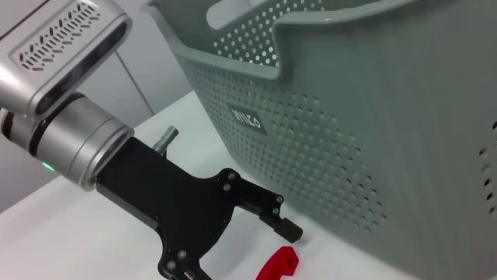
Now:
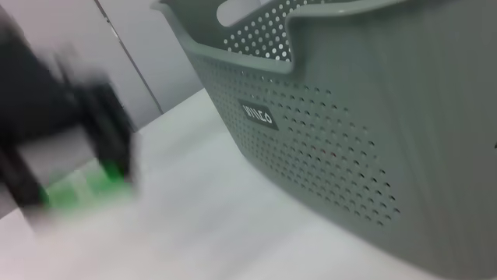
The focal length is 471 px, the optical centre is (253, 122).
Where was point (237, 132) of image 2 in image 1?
[226, 135]
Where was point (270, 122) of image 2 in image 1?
[259, 126]
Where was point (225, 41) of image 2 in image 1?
[215, 44]
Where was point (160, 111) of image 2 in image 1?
[151, 112]
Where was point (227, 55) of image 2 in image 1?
[215, 60]
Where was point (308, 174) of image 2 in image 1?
[297, 179]
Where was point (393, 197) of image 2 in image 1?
[379, 203]
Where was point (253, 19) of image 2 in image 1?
[243, 22]
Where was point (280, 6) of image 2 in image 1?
[270, 9]
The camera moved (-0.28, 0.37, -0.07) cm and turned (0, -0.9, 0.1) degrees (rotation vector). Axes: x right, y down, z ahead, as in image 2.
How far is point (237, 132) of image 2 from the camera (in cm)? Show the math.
Same point in image 1: (226, 135)
Lens distortion: small
With the camera's turn undone = (226, 135) rotated by (0, 0.9, -0.1) degrees = (233, 135)
Shift in x = 233 - 237 = -4 px, too small to triangulate
Estimated depth: about 47.5 cm
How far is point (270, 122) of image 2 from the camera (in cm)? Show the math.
Same point in image 1: (259, 126)
Lens distortion: small
With the camera's turn undone = (259, 126) rotated by (0, 0.9, -0.1) degrees = (266, 126)
Shift in x = 266 - 270 = -4 px, too small to triangulate
Estimated depth: about 36.4 cm
